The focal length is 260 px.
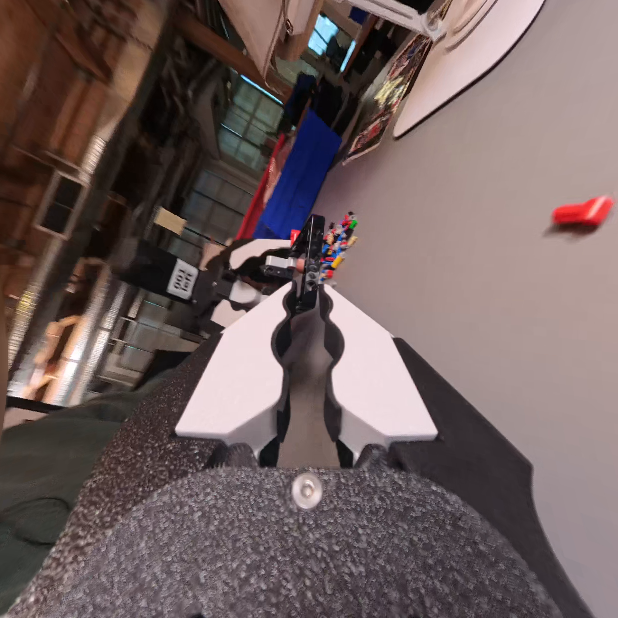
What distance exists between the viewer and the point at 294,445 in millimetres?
248

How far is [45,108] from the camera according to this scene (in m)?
3.00

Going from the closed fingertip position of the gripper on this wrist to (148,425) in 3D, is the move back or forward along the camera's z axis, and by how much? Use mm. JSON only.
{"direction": "back", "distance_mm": 88}

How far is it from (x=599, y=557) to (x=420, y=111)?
0.35 m

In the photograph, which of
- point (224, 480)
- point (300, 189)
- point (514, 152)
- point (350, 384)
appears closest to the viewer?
point (224, 480)

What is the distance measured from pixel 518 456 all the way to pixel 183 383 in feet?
0.39

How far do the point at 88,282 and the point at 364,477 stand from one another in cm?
600.9

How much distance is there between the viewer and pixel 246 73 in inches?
149.44

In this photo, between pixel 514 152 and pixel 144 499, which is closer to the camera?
pixel 144 499

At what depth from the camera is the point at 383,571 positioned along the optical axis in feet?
0.13

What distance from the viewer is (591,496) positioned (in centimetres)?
7.7

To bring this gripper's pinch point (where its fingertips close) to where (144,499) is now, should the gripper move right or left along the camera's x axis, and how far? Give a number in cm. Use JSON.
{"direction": "left", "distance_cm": 3.3}

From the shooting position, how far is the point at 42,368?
406.0 cm

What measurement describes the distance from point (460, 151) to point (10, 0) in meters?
4.35

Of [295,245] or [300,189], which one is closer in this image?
[295,245]

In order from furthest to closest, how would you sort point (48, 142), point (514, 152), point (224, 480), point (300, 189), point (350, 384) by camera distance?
1. point (48, 142)
2. point (300, 189)
3. point (514, 152)
4. point (350, 384)
5. point (224, 480)

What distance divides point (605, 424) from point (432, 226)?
14.8 centimetres

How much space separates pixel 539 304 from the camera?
4.26 inches

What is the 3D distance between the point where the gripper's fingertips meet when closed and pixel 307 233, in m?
0.03

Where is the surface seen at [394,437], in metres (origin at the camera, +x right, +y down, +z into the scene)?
(0.021, 0.031, 0.063)

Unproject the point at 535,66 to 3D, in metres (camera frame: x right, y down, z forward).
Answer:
(0.141, -0.152, 0.162)

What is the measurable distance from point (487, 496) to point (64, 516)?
0.35 m

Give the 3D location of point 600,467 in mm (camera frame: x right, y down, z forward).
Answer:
(87, 47, 77)

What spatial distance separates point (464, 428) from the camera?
0.06m

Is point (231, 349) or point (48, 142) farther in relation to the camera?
point (48, 142)

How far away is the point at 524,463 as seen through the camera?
9.3cm

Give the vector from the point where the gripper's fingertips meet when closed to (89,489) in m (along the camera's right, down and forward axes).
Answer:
(-0.045, 0.052, -0.099)
